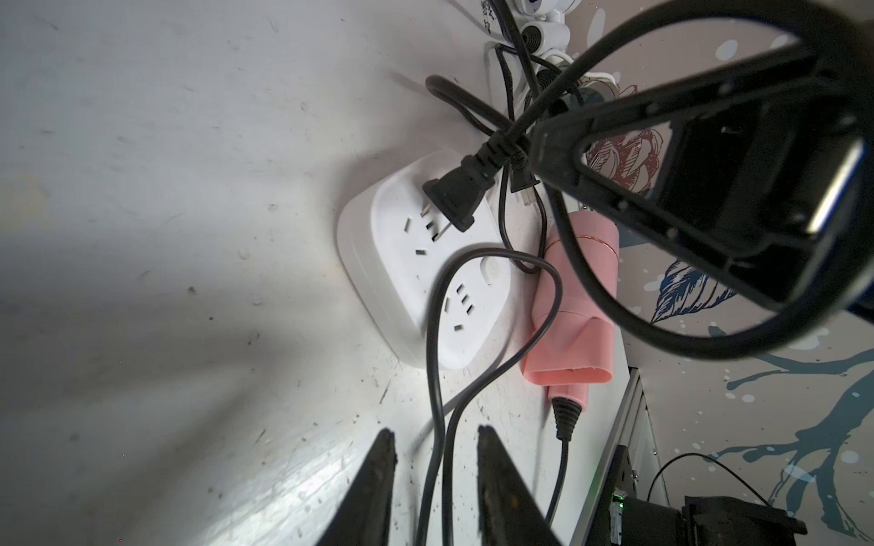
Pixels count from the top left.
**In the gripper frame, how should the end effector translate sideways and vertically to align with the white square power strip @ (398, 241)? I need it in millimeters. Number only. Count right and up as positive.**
(-16, 37)

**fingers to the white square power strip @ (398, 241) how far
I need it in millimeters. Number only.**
73

